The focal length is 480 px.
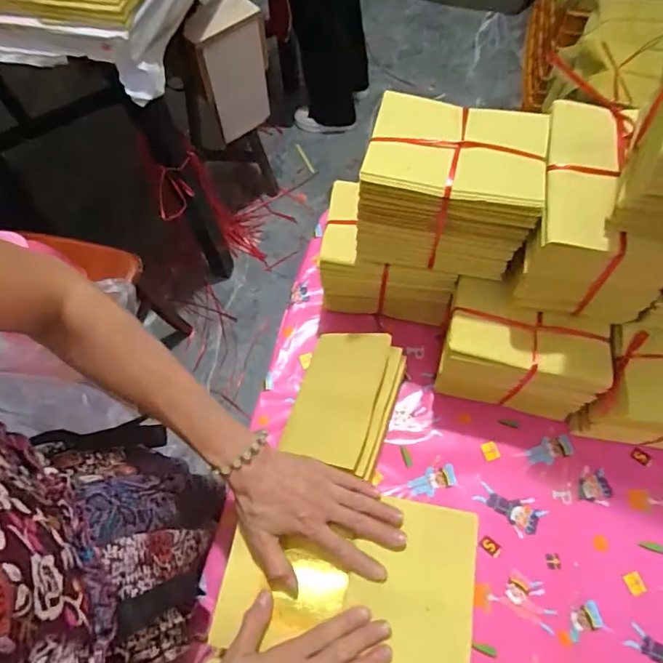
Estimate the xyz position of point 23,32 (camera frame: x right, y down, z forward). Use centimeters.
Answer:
(-55.8, -54.2, 87.2)

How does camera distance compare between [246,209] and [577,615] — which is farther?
[246,209]

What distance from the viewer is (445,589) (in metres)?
0.452

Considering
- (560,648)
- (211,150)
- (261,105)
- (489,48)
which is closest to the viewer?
(560,648)

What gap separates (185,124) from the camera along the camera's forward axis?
1.430 m

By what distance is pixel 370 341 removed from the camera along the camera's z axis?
57.5 cm

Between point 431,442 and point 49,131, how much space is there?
1.518 meters

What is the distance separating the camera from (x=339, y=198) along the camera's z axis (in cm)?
59.7

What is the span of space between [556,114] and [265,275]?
3.859 feet

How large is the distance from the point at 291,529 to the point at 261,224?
1348 mm

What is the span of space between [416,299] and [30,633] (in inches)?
19.27

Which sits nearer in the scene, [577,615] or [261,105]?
[577,615]

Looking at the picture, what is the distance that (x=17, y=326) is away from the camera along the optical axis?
35.2 centimetres

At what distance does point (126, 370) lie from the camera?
1.286ft

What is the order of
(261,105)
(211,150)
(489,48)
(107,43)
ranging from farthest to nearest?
1. (489,48)
2. (211,150)
3. (261,105)
4. (107,43)

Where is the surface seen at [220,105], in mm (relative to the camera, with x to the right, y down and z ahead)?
(-308, -630, 1339)

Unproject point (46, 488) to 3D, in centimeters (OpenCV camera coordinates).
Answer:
(-18.4, 10.1, 31.1)

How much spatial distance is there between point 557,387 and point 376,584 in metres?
0.277

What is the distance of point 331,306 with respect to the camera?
2.162 ft

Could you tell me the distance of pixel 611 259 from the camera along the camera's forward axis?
0.418m

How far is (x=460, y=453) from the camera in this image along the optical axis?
59.6cm

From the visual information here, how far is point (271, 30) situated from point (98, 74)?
2.305 feet

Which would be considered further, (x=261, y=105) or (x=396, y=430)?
(x=261, y=105)
